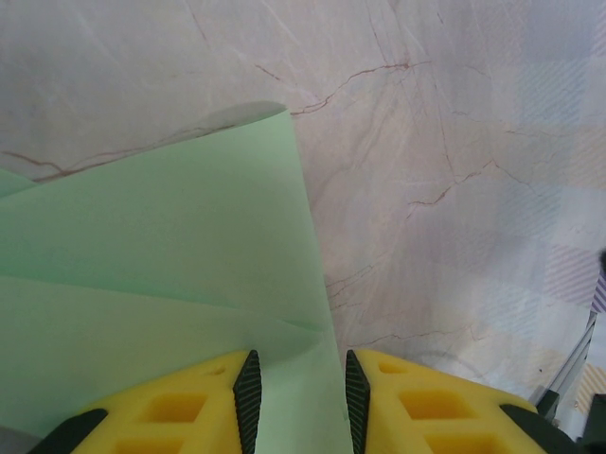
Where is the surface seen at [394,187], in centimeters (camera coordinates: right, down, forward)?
(3.1, -1.3, 12.0)

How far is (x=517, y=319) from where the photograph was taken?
255 millimetres

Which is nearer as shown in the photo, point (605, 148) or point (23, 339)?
point (23, 339)

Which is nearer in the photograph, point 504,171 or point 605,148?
point 504,171

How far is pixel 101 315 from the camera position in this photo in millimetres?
66

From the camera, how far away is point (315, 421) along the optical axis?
0.117 m

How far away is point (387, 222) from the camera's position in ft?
0.400

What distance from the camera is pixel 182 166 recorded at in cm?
7.1

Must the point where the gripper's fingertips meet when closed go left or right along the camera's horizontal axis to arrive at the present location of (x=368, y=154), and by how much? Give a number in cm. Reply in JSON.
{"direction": "right", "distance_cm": 2.0}

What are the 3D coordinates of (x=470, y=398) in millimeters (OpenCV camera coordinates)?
(30, 30, 65)

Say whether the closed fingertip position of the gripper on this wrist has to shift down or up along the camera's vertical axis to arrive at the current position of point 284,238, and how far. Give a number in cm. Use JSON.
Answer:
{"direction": "up", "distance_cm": 3.3}

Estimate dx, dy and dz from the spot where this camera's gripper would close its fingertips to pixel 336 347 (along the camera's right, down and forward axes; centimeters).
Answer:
(1.2, 0.3, 2.5)

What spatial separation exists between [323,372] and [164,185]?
7.6 centimetres

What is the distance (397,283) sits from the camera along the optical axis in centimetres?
13.4

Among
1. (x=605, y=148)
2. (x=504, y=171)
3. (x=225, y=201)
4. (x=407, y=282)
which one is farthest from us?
(x=605, y=148)

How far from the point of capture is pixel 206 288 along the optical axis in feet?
0.265

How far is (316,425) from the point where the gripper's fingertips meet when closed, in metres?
0.037

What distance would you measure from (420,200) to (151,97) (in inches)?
3.88

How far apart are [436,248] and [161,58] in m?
0.123

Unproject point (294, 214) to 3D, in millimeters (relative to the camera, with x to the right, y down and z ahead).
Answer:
(-1, -4, 93)

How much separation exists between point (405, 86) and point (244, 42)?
59 mm

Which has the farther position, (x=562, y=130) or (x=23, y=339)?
(x=562, y=130)

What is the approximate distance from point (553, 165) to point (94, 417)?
0.274 metres

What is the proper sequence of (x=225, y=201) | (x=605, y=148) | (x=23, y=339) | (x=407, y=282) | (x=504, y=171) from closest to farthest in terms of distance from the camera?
(x=23, y=339) → (x=225, y=201) → (x=407, y=282) → (x=504, y=171) → (x=605, y=148)

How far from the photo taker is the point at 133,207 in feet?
0.218

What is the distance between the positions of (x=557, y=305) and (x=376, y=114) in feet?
1.083

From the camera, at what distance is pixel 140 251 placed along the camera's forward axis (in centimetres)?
6.9
